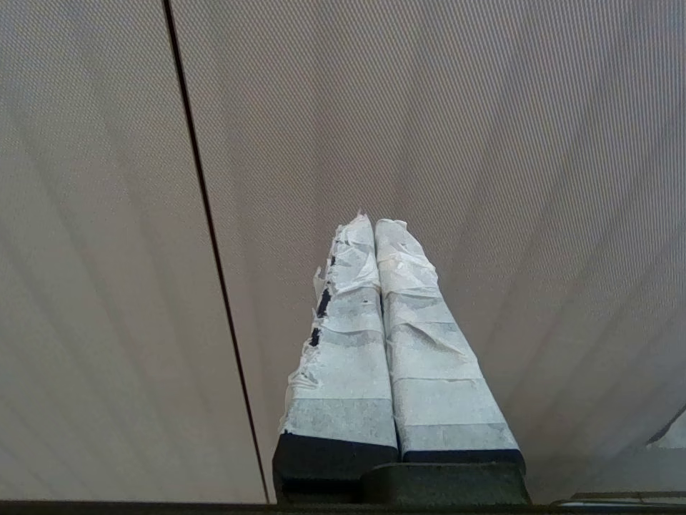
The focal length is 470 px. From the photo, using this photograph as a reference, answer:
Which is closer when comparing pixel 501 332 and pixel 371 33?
pixel 371 33

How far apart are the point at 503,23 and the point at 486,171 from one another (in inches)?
3.99

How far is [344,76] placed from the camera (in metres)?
0.294

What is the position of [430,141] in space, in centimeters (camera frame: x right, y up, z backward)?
(6.1, 8.0, -32.5)

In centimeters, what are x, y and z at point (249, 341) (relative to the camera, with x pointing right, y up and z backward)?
(-9.8, -8.9, -48.8)

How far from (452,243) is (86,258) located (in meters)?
0.315

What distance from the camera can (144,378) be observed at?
1.761ft

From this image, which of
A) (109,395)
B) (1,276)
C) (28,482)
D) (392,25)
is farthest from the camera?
(28,482)

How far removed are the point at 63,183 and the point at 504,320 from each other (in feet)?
1.333

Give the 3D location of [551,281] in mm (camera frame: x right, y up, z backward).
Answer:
(189, -22, -422)

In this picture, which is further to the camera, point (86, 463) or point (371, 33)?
point (86, 463)

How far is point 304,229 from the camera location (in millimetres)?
378

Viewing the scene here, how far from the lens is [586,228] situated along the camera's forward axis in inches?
14.92

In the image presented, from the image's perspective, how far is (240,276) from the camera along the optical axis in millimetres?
418

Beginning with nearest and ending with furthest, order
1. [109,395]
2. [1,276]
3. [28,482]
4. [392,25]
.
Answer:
1. [392,25]
2. [1,276]
3. [109,395]
4. [28,482]

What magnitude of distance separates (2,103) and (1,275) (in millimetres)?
185

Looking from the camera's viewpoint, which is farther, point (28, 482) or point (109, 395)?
point (28, 482)

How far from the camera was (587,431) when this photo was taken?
634mm

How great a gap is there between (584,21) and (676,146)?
0.123 m

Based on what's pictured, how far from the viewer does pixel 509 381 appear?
545 millimetres

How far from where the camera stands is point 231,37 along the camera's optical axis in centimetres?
27.7

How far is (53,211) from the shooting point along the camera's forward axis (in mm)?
361

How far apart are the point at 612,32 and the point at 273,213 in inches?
9.96
